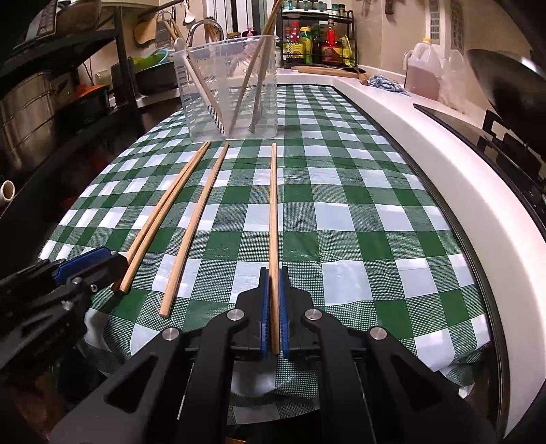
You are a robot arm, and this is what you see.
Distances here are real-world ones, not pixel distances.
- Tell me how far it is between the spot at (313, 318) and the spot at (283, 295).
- approx. 21 millimeters
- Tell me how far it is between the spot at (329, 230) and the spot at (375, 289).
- approx. 58 millimeters
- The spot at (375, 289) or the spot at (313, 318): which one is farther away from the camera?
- the spot at (375, 289)
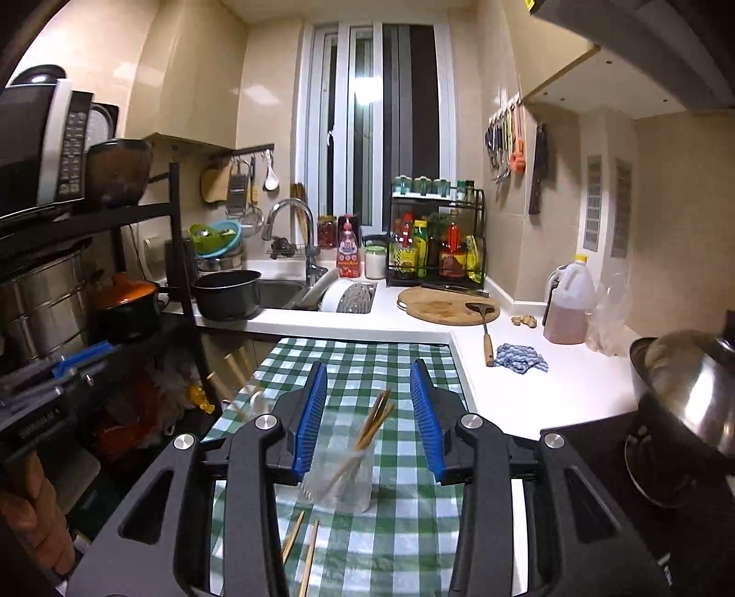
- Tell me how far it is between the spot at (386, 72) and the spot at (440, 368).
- approx. 1371 millimeters
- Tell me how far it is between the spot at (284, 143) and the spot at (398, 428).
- approx. 1287 millimeters
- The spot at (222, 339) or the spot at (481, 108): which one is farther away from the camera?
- the spot at (481, 108)
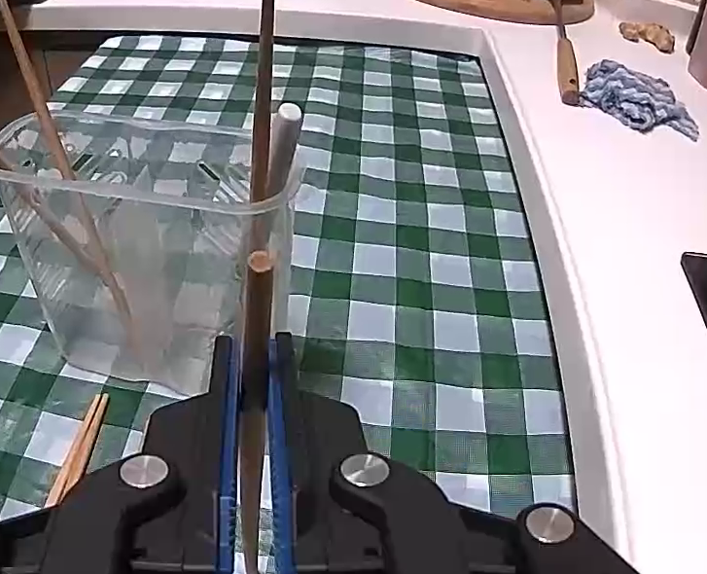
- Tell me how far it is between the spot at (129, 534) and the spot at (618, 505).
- approx. 257 millimeters
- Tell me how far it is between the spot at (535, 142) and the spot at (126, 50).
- approx. 505 millimeters
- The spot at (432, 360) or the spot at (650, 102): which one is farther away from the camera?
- the spot at (650, 102)
